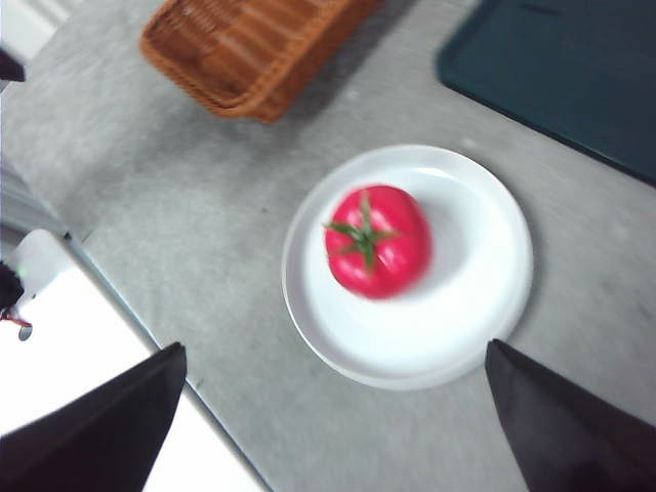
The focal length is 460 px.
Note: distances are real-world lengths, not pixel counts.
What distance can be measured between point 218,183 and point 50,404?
258 millimetres

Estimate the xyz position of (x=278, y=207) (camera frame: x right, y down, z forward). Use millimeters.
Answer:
(-53, -34, 421)

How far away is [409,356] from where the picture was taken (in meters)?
0.329

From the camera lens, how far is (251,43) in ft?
1.640

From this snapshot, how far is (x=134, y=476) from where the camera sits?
0.321ft

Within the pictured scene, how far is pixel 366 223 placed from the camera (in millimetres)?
309

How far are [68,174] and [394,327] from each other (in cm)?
43.3

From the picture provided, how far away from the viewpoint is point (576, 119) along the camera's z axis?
343 mm

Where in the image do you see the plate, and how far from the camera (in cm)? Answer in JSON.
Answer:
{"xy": [472, 308], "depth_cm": 32.6}

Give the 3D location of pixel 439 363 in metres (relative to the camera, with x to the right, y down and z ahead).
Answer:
(0.071, 0.082, 0.318)

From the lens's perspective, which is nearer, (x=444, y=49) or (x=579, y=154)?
(x=579, y=154)

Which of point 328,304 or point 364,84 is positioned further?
point 364,84

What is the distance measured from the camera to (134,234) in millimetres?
472

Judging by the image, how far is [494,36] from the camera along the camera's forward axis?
1.294 ft

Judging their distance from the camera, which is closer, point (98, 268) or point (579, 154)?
point (579, 154)

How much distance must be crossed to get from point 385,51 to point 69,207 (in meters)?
0.383

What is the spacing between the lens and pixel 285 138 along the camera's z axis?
17.49 inches

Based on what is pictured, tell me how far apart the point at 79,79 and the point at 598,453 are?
69.2cm
